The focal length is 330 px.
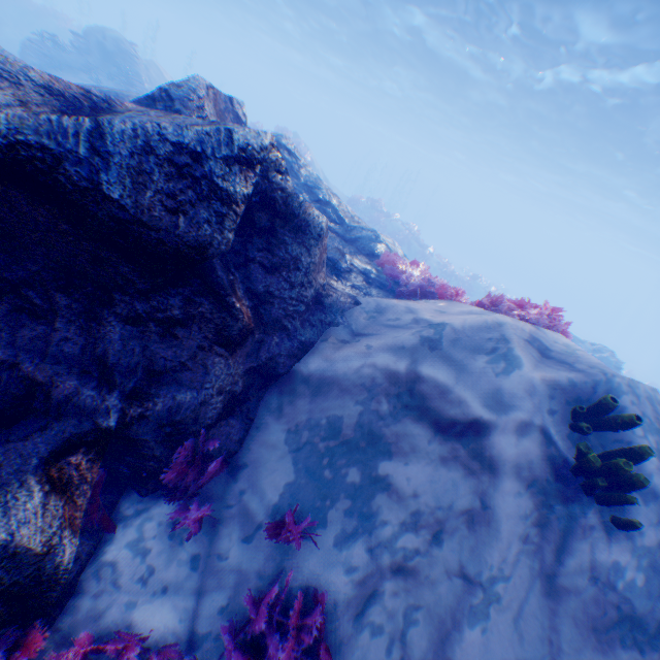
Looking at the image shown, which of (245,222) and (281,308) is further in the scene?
(281,308)

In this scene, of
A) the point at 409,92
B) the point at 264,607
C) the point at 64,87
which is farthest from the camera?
the point at 409,92

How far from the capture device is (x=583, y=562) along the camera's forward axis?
10.6 ft

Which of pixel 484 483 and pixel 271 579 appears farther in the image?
pixel 484 483

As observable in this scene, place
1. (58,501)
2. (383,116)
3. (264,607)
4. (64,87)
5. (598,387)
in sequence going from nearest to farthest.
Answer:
(58,501)
(264,607)
(64,87)
(598,387)
(383,116)

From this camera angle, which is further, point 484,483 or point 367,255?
point 367,255

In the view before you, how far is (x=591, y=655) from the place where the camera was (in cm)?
303

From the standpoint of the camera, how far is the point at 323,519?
135 inches

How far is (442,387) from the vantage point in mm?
4031

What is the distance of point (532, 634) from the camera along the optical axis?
3.04 meters

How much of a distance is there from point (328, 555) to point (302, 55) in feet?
160

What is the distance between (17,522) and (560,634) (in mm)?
4474

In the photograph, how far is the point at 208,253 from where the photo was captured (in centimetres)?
285

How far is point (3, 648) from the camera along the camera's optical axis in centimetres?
221

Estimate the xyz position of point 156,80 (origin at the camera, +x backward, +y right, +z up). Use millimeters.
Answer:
(-18406, -9692, 13891)

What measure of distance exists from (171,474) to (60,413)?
114cm

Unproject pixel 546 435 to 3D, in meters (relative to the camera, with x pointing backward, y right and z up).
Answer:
(-3.71, 2.43, -1.19)

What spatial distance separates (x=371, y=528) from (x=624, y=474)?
2.40 m

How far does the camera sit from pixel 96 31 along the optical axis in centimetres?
1675

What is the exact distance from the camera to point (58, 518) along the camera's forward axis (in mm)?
2209

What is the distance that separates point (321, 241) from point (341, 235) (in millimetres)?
2575

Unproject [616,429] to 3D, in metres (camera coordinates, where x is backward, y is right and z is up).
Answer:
(-3.43, 2.97, -1.03)

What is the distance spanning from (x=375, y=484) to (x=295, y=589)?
1.22 meters
